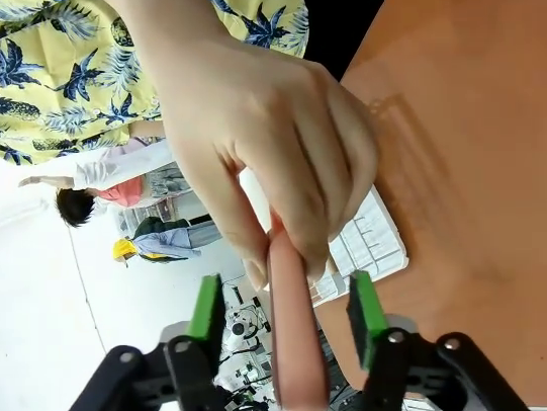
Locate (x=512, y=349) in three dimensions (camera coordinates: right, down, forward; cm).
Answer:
(31.9, 19.5, 39.3)

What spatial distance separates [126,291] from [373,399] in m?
5.118

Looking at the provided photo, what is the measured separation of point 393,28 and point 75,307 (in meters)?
5.098

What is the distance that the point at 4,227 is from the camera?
4.392 metres

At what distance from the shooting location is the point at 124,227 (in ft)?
16.676

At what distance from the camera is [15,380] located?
12.157ft

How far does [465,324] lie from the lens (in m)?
0.475

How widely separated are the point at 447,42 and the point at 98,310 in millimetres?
5063

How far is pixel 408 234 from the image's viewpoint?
54.9cm

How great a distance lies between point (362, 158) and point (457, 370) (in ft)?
0.453

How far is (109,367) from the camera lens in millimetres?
98

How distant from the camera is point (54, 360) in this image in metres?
3.980

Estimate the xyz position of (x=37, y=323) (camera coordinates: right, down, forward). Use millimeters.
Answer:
(-3224, 1589, 4099)

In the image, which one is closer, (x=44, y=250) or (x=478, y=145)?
(x=478, y=145)

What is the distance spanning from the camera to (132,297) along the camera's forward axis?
182.69 inches

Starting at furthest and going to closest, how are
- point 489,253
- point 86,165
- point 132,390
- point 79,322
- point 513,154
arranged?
point 79,322, point 86,165, point 489,253, point 513,154, point 132,390

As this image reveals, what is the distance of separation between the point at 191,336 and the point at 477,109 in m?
0.387

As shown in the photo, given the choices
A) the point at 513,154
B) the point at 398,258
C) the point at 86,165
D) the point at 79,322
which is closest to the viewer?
the point at 513,154

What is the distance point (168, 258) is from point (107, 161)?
2506mm

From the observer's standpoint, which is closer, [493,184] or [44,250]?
[493,184]

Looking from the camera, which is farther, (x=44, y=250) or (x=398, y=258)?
(x=44, y=250)

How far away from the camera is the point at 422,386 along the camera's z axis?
0.098m

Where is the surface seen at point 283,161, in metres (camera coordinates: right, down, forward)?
(0.005, -0.023, 0.190)
